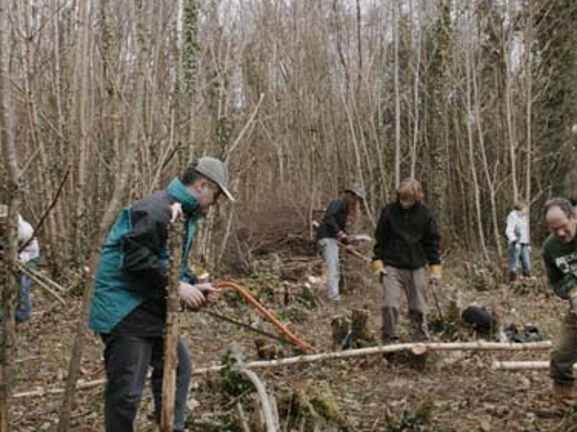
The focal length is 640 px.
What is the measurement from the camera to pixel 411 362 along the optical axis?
661cm

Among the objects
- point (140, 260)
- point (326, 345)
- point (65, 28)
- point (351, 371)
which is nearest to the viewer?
point (140, 260)

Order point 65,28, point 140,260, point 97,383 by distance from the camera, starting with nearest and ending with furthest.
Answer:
point 140,260 < point 97,383 < point 65,28

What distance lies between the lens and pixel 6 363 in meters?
3.02

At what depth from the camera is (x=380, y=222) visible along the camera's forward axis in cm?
722

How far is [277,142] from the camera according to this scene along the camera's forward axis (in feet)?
57.5

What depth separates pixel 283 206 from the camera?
50.9 ft

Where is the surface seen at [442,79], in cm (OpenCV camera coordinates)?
(428, -381, 1783)

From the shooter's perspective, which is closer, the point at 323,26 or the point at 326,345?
the point at 326,345

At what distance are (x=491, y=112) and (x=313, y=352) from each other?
14122mm

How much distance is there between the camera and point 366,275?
42.5ft

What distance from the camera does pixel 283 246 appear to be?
14800mm

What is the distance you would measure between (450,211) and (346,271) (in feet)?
27.5

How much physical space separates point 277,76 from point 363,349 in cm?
1293

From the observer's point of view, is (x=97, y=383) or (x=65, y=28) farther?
(x=65, y=28)

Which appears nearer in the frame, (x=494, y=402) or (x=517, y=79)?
(x=494, y=402)

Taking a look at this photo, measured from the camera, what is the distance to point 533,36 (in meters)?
15.7

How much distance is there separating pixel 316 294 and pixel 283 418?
252 inches

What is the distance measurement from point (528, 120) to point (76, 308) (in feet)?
36.2

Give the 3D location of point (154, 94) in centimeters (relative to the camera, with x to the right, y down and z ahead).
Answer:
(-233, -211, 1104)

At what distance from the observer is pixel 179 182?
3.79 metres

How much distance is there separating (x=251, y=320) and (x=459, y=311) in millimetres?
2954

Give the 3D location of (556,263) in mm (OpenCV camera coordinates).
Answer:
(2285, 408, 5470)
